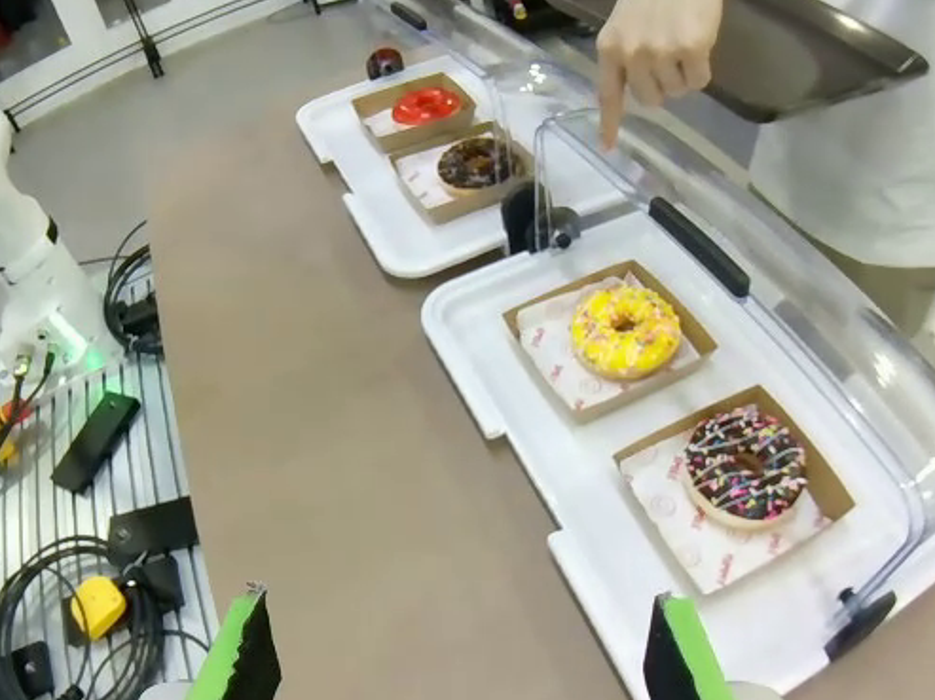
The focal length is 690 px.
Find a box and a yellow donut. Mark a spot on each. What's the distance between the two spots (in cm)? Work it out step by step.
Box: pixel (617, 393), depth ≈ 55.9 cm
Yellow donut: pixel (624, 331), depth ≈ 58.5 cm
Difference in the image plane ≈ 5.8 cm
Depth difference = 58.5 − 55.9 = 2.6 cm
Distance = √(difference in the image plane² + depth difference²) = √(5.8² + 2.6²) = 6.4 cm
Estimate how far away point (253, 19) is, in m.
3.773
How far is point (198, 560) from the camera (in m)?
0.712
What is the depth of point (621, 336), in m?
0.554
